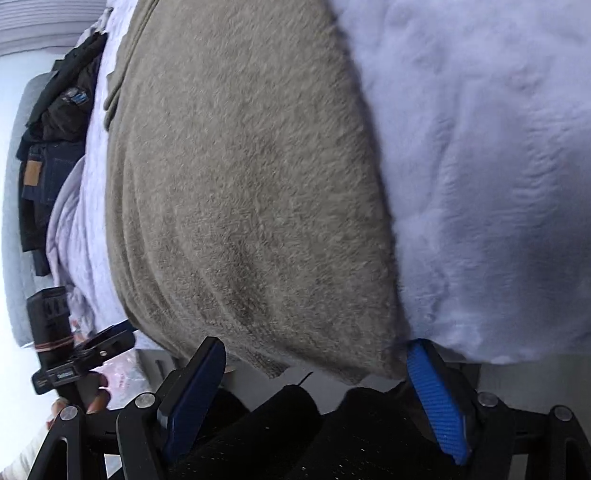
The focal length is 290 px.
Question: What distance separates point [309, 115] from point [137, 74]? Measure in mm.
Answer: 181 mm

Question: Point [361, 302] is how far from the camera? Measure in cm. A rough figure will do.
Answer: 9 cm

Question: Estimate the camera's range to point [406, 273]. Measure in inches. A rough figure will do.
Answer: 3 in

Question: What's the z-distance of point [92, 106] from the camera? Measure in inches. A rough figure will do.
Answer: 27 in

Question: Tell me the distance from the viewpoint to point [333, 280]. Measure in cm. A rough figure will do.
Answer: 9 cm

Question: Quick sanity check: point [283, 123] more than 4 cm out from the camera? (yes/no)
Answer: yes

